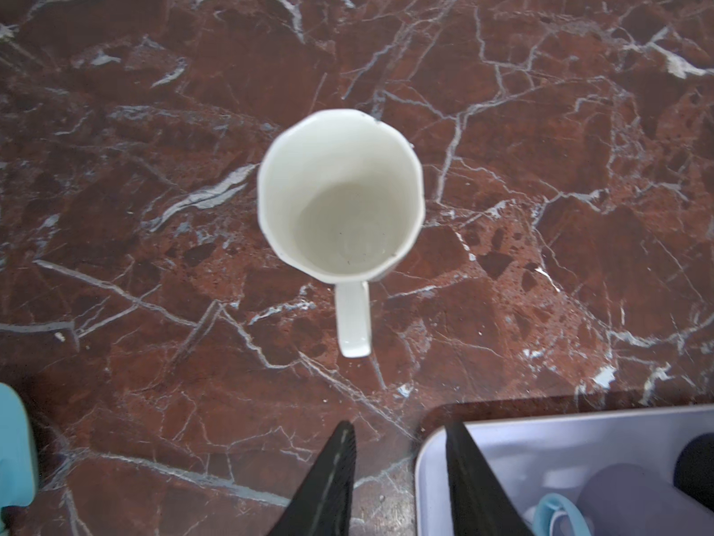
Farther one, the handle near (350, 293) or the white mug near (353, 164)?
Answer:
The white mug, I'd say.
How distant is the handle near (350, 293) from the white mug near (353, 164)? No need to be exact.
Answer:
Approximately 9cm.
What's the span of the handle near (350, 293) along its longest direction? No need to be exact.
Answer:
Roughly 4cm.
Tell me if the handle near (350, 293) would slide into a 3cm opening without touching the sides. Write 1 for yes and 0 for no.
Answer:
1
